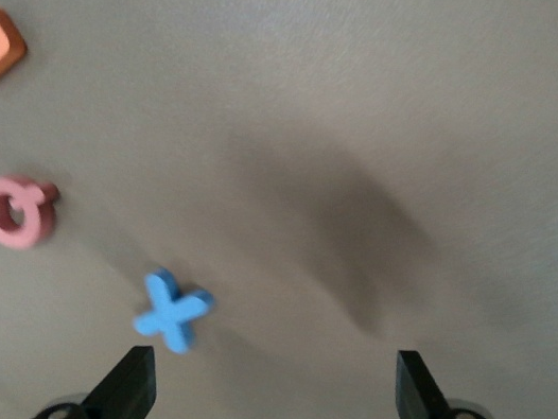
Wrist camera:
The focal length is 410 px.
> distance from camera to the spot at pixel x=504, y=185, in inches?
The spot at pixel x=504, y=185 sits 5.5 inches from the camera.
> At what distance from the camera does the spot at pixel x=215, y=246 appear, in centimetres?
Along the camera's viewing axis, the spot at pixel x=215, y=246 is 17.5 centimetres out.
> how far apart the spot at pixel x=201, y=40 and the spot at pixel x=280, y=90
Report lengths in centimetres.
The distance separating the spot at pixel x=201, y=40 and the spot at pixel x=280, y=90 is roughly 3.5 centimetres.
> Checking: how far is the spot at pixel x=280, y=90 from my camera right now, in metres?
The spot at pixel x=280, y=90 appears at a camera distance of 0.152 metres.
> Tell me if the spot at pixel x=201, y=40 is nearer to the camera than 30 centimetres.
yes
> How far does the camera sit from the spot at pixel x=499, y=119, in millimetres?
Seen from the camera, the spot at pixel x=499, y=119 lies at a depth of 136 millimetres.
